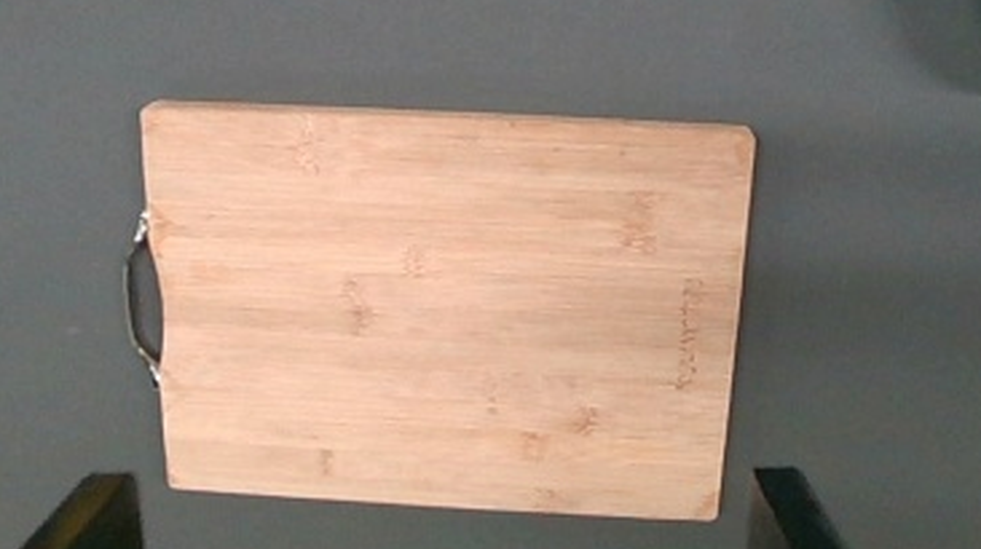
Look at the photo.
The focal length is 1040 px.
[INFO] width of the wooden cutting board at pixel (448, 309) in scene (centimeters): 32.4
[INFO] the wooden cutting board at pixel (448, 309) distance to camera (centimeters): 58.3
